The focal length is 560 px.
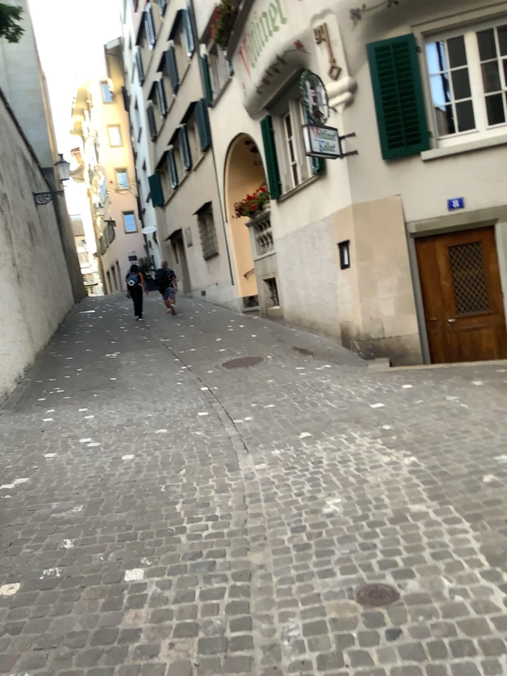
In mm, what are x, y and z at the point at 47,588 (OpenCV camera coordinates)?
(-949, 1197, 2598)

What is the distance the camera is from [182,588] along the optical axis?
251 cm

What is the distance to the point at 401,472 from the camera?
11.6 ft

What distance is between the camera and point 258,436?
4.81m

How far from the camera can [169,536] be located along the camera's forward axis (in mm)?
3059

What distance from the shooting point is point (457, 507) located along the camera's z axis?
2.93 meters

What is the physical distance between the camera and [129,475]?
4.18 metres

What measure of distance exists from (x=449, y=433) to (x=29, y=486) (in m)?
3.17

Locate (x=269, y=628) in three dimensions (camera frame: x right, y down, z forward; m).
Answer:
(0.07, 1.16, 2.18)

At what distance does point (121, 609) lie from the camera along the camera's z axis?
2.38 m

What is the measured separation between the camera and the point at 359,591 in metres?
2.27

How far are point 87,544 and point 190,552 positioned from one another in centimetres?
61

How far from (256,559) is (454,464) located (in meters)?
1.56

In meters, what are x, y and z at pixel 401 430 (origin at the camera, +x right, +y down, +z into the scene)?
(1.19, 0.80, 4.48)

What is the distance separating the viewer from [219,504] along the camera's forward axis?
3.45 metres

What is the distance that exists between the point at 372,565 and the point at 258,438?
232cm
